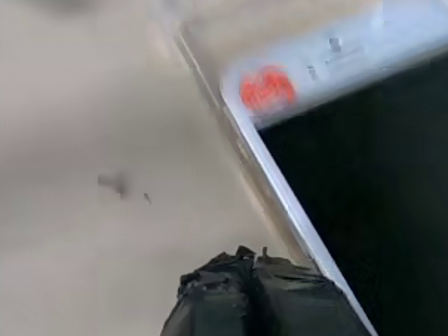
Planning a pinch grasp on the red sticker: how wide is it?
Answer: 11 mm
How far from the camera would you say the red sticker is?
(A) 72 mm
(B) 130 mm
Answer: B
